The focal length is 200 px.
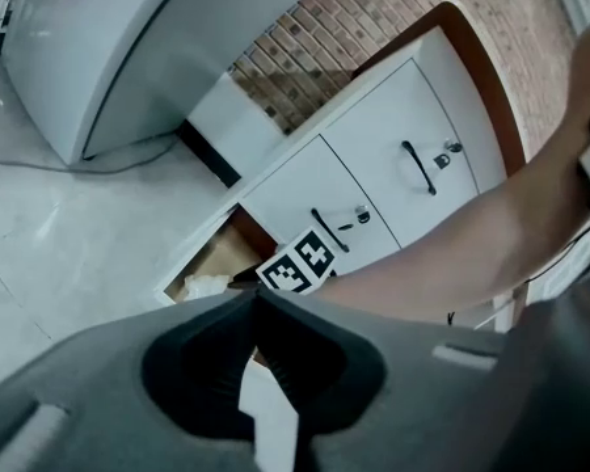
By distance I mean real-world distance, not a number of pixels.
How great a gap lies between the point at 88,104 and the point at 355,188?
0.52 metres

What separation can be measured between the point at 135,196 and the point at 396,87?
2.144ft

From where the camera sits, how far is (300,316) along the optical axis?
8.7 cm

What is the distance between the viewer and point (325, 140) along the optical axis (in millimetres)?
292

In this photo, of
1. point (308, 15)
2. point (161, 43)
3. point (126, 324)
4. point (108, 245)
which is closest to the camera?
point (126, 324)

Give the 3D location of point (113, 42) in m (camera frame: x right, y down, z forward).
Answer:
(-0.268, -0.287, 0.129)

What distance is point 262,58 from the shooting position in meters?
0.59

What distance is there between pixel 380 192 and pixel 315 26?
0.74m

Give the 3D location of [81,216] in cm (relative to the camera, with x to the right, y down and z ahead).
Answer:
(-46.7, -1.8, 28.8)

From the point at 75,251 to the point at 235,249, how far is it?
1.238 ft

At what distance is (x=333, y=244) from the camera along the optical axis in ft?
1.31

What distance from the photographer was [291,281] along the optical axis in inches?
10.02

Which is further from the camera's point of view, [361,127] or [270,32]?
[270,32]

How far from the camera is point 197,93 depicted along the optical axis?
22.08 inches

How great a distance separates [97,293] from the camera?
27.5 cm

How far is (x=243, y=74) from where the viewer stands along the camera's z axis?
62.4cm

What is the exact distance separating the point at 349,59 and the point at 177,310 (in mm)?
929

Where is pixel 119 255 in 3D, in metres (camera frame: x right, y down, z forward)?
(-0.387, 0.061, 0.347)

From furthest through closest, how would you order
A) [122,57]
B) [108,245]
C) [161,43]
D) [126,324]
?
[108,245] → [161,43] → [122,57] → [126,324]

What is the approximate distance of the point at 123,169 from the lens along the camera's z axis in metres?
0.43

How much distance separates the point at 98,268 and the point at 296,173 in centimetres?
44.5

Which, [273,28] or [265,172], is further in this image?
[273,28]

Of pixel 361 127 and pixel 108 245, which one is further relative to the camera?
pixel 108 245
